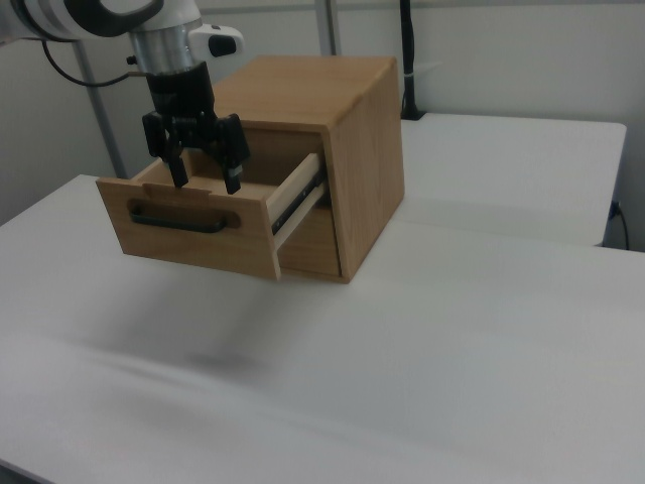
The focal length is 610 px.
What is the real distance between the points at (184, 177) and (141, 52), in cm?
19.5
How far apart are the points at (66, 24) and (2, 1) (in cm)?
8.8
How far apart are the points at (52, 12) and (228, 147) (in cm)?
23.8
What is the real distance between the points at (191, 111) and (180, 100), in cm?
1.9
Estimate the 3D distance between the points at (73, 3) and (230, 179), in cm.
27.6
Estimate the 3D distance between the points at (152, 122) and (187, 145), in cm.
6.0
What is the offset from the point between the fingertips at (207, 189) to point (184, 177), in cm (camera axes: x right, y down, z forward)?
-3.5, -1.7, 2.1
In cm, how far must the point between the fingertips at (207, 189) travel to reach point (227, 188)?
4.9
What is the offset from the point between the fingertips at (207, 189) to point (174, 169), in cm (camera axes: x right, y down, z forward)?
-4.4, -2.6, 0.2
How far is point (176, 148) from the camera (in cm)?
81.0
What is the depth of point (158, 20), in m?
0.681
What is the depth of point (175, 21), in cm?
68.8
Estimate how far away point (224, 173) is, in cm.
78.4
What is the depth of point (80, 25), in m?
0.611
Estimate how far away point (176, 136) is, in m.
0.781
